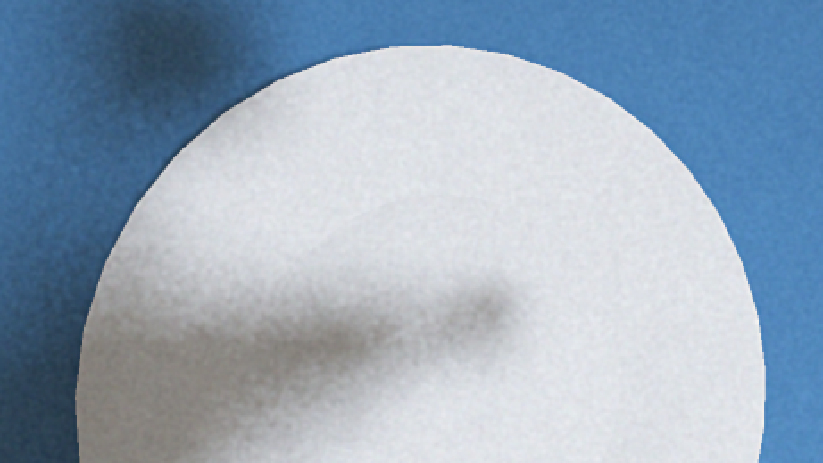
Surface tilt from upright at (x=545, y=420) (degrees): 90
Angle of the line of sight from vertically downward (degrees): 10
